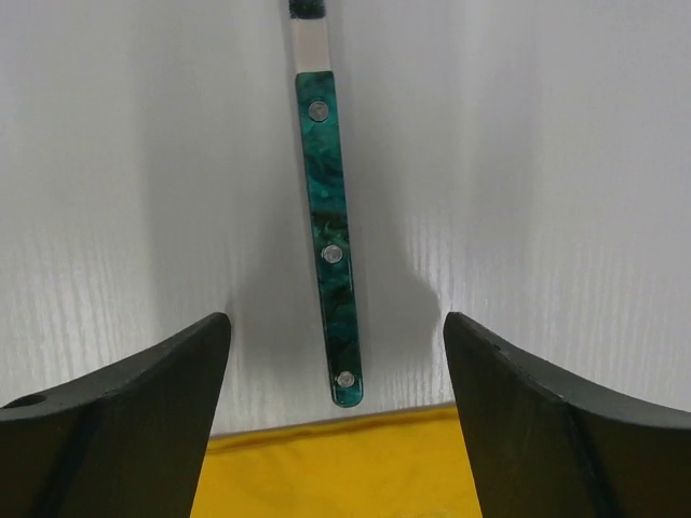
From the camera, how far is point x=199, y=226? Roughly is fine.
Approx. 0.14 m.
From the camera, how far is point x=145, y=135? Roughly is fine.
Approx. 0.14 m.
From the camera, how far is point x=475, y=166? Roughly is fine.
Approx. 0.15 m.
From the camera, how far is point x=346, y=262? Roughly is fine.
Approx. 0.15 m.
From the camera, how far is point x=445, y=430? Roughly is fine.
Approx. 0.17 m.
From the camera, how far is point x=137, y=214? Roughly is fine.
Approx. 0.14 m.
